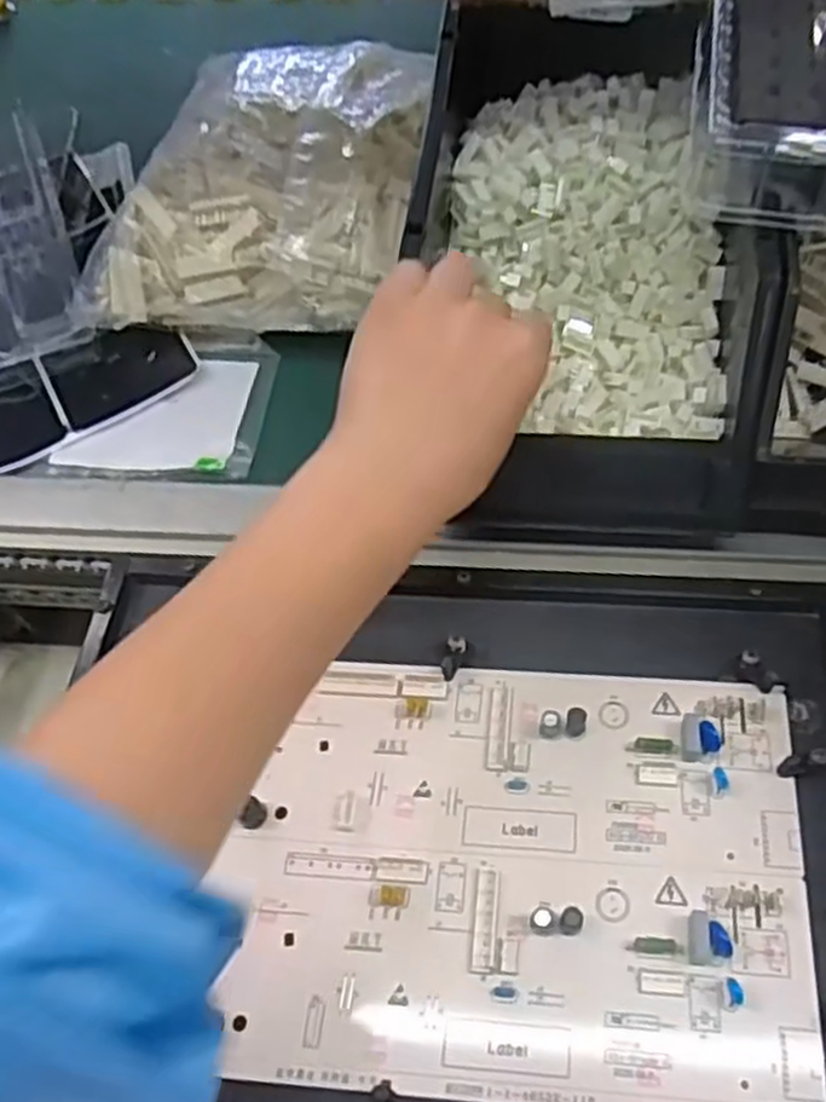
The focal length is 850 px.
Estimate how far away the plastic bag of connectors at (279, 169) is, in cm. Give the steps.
Edge pixels: (92, 252), (399, 252)
True span ≈ 17.7 cm
Span in pixels = 399 - 92 = 307 px
Depth = focal length * true span / span in pixels = 850 * 17.7 / 307 = 49.0 cm
